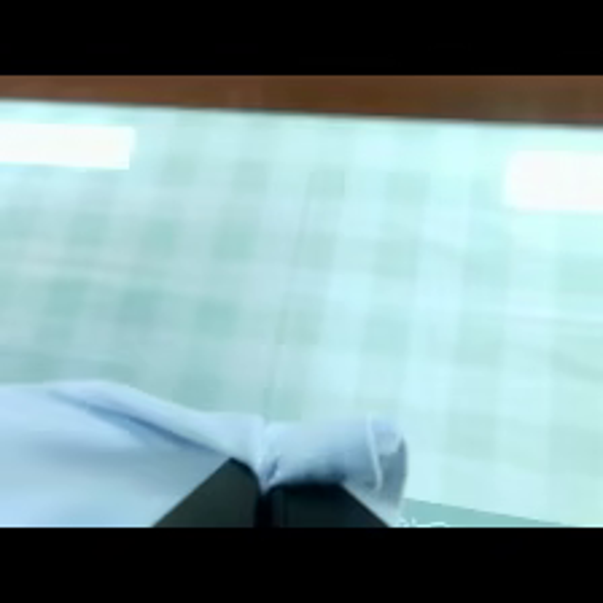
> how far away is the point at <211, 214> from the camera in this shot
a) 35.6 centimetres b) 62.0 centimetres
b) 62.0 centimetres
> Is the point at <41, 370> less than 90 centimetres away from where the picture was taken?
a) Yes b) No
a) Yes
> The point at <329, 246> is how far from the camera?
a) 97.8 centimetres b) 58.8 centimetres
b) 58.8 centimetres
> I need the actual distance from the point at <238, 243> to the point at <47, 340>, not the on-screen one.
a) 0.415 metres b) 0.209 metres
b) 0.209 metres
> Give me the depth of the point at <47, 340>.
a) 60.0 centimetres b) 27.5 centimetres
a) 60.0 centimetres
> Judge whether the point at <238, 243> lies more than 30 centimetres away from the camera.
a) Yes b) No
a) Yes
